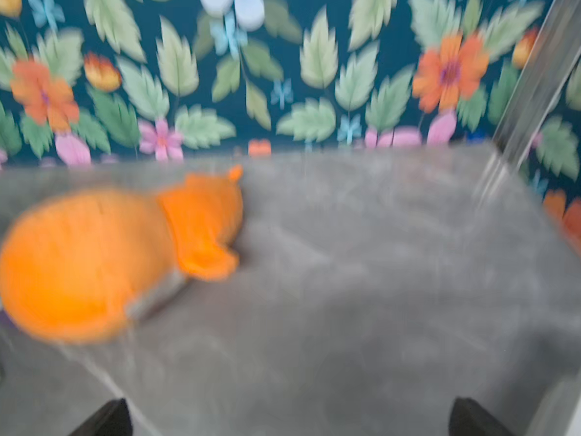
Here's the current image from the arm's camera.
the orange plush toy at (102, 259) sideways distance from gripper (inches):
left: 4.2
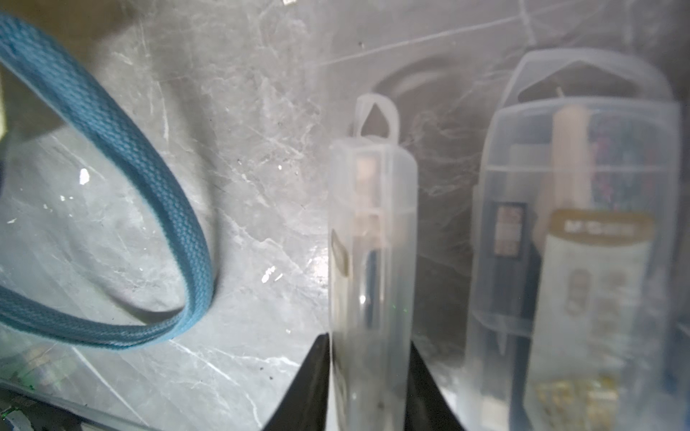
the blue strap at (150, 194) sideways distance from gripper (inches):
left: 3.2
